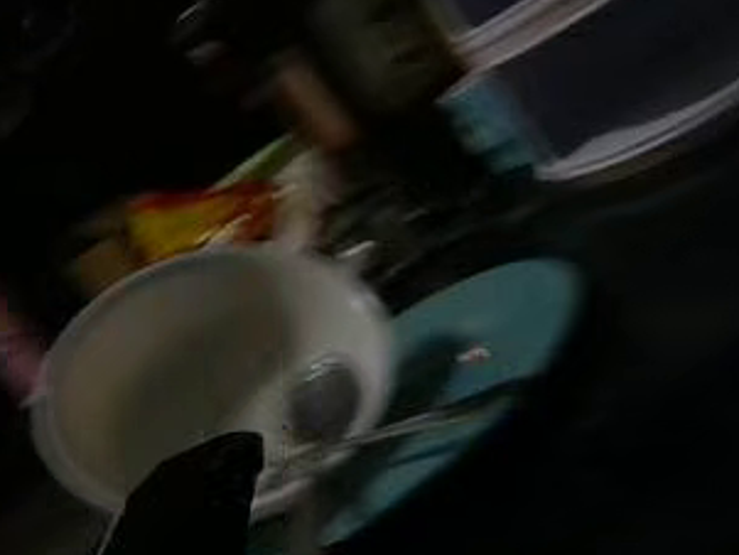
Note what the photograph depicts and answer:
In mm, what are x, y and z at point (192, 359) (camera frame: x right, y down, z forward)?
(-87, 40, 508)

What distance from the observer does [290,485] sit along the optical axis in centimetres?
42.6

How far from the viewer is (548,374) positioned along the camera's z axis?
1.437ft

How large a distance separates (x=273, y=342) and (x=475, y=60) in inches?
9.00

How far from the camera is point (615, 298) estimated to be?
0.474m

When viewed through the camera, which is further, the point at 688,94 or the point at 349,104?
the point at 349,104

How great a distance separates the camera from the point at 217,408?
50.7 cm

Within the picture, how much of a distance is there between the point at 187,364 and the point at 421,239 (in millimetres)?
338

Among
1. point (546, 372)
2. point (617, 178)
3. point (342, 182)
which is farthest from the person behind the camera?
point (342, 182)

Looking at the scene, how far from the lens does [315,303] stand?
50.4 centimetres

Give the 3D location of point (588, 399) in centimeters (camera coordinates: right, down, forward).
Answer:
(8.8, 4.8, 39.6)

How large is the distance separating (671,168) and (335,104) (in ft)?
1.144

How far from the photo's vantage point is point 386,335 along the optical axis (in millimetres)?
482

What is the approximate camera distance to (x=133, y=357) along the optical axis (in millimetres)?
501

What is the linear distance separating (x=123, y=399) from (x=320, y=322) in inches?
4.02

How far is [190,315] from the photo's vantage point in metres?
0.508

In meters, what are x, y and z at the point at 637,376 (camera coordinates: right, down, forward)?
(0.106, 0.038, 0.388)

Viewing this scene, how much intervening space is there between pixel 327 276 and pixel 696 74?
0.838ft

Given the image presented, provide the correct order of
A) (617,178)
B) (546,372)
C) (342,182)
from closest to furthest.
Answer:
(546,372)
(617,178)
(342,182)

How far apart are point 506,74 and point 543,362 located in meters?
0.262

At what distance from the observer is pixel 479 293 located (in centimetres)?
52.2

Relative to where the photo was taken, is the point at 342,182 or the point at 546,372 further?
the point at 342,182
